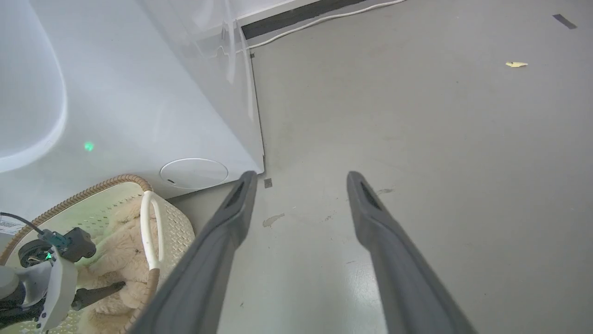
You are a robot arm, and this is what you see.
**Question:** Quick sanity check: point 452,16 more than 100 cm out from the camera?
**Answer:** Nope.

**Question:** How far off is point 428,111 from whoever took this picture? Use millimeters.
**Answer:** 527 mm.

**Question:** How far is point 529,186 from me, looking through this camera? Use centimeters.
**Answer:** 39.8 cm.

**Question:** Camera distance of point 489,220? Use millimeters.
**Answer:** 394 mm.

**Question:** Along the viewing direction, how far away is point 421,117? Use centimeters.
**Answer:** 52.3 cm.

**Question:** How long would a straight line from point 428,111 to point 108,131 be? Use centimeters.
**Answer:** 61.1 cm.

